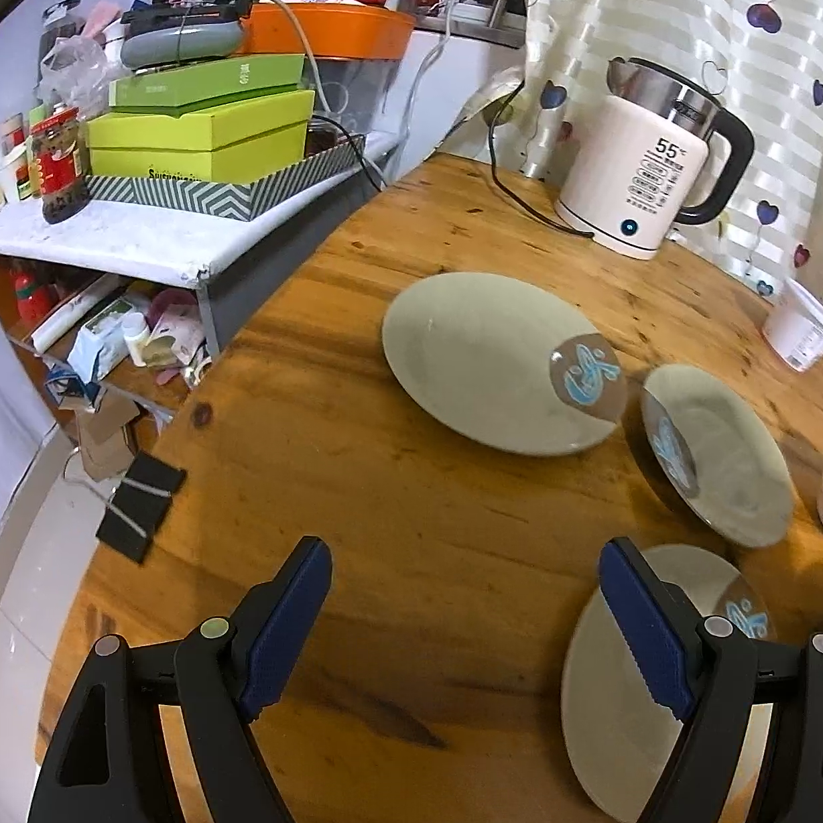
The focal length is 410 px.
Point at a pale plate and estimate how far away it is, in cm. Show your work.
Position in the image: (481, 348)
Edge pixels: (389, 308), (619, 417)
Size in the image = √((619 - 389)² + (417 - 308)²) = 255 px
Actual size ≈ 14.7 cm
Distance = focal length · actual size / size in the image = 410 · 14.7 / 255 = 23.6 cm
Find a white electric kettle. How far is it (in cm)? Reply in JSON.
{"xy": [645, 149], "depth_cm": 33.0}
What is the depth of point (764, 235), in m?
0.522
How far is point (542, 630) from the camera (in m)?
0.164
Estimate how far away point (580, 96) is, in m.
0.432
